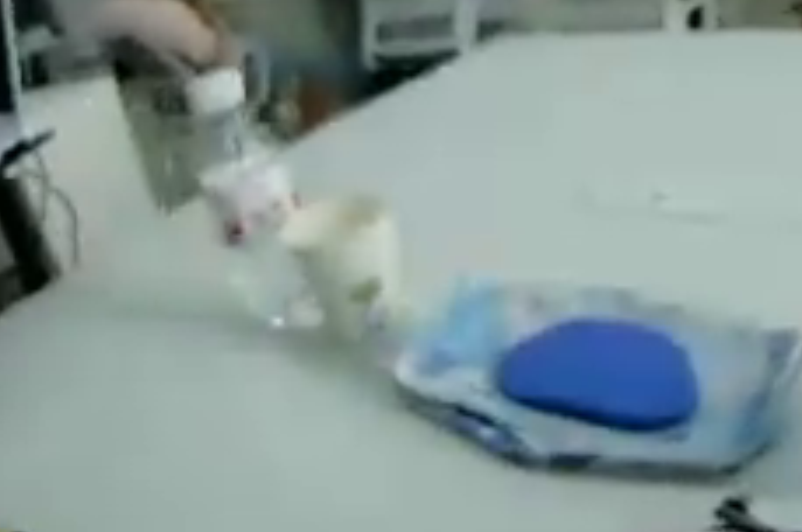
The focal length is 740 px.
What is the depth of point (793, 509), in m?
0.272
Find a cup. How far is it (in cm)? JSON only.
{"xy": [344, 243], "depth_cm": 42.5}
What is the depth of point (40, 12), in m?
4.530
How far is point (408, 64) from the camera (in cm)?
272.3
